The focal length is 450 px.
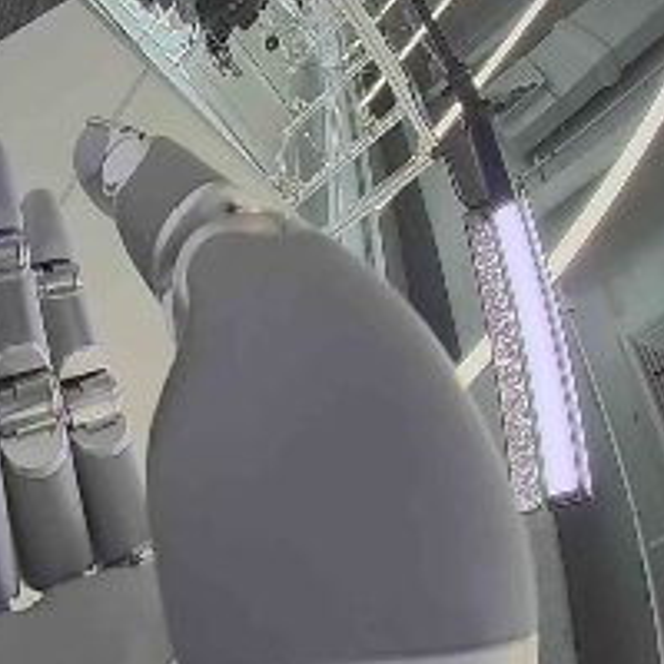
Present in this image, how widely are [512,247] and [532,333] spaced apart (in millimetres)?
111

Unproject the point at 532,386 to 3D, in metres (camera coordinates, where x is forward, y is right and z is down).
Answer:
(0.641, 0.293, 0.063)

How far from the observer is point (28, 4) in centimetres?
47.7

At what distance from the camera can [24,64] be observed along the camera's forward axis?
996 millimetres

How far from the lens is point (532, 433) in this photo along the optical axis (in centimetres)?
62.8

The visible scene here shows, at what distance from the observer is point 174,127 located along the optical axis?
130.4cm

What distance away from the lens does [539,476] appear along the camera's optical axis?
611 millimetres

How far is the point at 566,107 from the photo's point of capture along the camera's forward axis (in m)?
3.146

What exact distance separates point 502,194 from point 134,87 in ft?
3.902

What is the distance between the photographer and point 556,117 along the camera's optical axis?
3.200 m

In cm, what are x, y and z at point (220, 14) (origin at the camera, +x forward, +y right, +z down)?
(182.3, -44.5, -117.3)

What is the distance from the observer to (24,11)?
1.585 feet

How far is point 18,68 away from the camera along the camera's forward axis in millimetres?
980

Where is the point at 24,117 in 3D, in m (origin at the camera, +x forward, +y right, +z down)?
(1.014, -0.855, -0.508)
